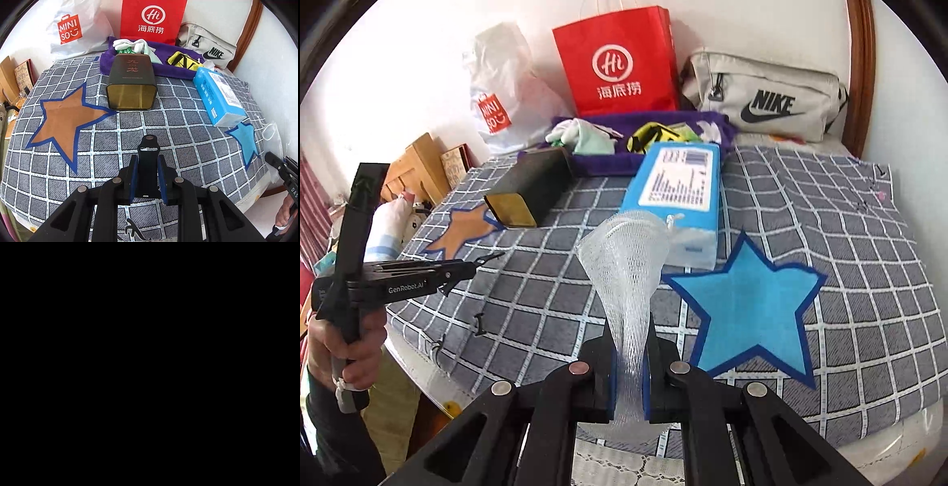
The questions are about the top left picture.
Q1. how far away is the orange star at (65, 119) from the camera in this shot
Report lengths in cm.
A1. 17.2

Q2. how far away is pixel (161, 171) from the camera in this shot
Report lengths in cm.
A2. 9.1

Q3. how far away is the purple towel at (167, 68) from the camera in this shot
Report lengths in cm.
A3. 25.8

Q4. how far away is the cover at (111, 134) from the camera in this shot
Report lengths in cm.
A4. 17.6

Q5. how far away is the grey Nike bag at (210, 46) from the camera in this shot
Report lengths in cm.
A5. 35.0

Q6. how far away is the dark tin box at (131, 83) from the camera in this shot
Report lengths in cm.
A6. 15.7

